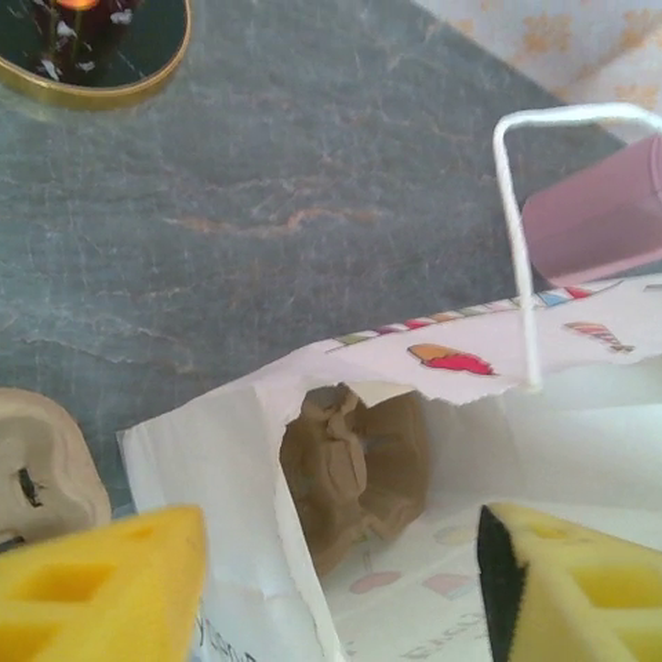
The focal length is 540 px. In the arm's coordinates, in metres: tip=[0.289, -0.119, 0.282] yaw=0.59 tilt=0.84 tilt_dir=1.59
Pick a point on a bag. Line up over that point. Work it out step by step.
Bag: at (550, 447)
Where the gripper would land: (108, 480)
Error right in the image: about 0.216 m
Error up in the image: about 0.017 m
Image right, in the arm's axes = (cos(yaw), sin(yaw)) = (cos(0.59), sin(0.59)) = (0.831, 0.556)
Image up, in the arm's axes = (-sin(yaw), cos(yaw)) = (-0.556, 0.831)
Move = error right * image right + error up * image up = 0.216 * (0.831, 0.556) + 0.017 * (-0.556, 0.831) = (0.170, 0.134) m
Target = tip + move = (0.289, -0.119) + (0.170, 0.134) = (0.459, 0.015) m
Length of the move = sqrt(0.170^2 + 0.134^2) = 0.216 m
Lined up before moving (within 0.02 m)? 0.216 >= 0.02, so no
